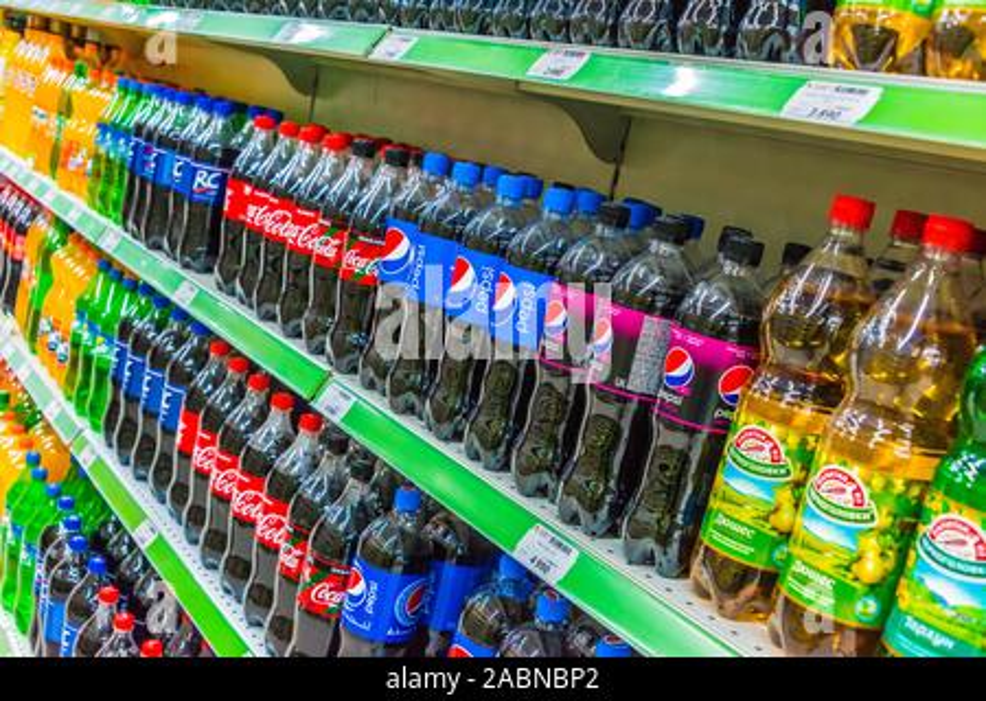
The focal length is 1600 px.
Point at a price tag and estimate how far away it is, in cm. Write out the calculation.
Position in the image: (831, 101)
Opposite edges: (781, 110), (881, 95)
Size in the image = √((881 − 781)² + (110 − 95)²) = 101 px
True size ≈ 6.3 cm
Depth = focal length × true size ÷ size in the image = 1600 × 6.3 ÷ 101 = 99.8 cm
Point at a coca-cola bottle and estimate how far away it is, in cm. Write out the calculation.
Position in the image: (364, 263)
Opposite edges: (338, 371), (391, 147)
Size in the image = √((391 − 338)² + (371 − 147)²) = 230 px
True size ≈ 22.6 cm
Depth = focal length × true size ÷ size in the image = 1600 × 22.6 ÷ 230 = 157.2 cm
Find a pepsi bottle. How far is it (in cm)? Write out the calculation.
Position in the image: (697, 408)
Opposite edges: (658, 570), (741, 237)
Size in the image = √((741 − 658)² + (570 − 237)²) = 343 px
True size ≈ 25.1 cm
Depth = focal length × true size ÷ size in the image = 1600 × 25.1 ÷ 343 = 117.1 cm
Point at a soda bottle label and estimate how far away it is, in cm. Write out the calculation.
Position in the image: (851, 542)
Opposite edges: (831, 618), (868, 469)
Size in the image = √((868 − 831)² + (618 − 469)²) = 154 px
True size ≈ 9.8 cm
Depth = focal length × true size ÷ size in the image = 1600 × 9.8 ÷ 154 = 101.8 cm
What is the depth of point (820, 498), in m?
1.039
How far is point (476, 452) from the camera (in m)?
1.364
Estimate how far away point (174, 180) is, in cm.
198.1
